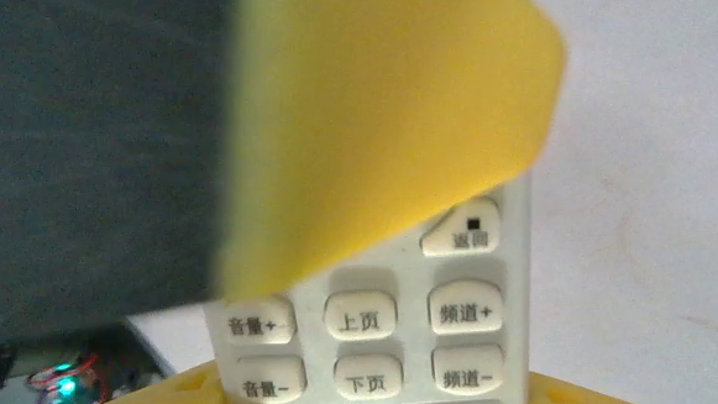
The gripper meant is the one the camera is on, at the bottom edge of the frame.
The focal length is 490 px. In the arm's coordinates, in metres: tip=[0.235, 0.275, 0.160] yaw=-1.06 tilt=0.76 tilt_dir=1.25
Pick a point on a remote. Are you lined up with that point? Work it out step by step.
Remote: pixel (382, 397)
Going straight down, the gripper lands at: (386, 391)
Gap right in the picture: about 0.013 m
Gap up in the picture: about 0.007 m
Picture right, in the arm's axes = (cos(yaw), sin(yaw)) = (cos(-1.06), sin(-1.06)) = (0.489, -0.872)
Picture up, in the arm's axes = (-sin(yaw), cos(yaw)) = (0.872, 0.489)
Move = gap right * picture right + gap up * picture up = 0.013 * (0.489, -0.872) + 0.007 * (0.872, 0.489) = (0.012, -0.008) m
Goal = tip + move = (0.235, 0.275) + (0.012, -0.008) = (0.247, 0.267) m
Length of the move = sqrt(0.012^2 + (-0.008)^2) = 0.014 m
Lined up (within 0.02 m)? 0.014 < 0.02, so yes
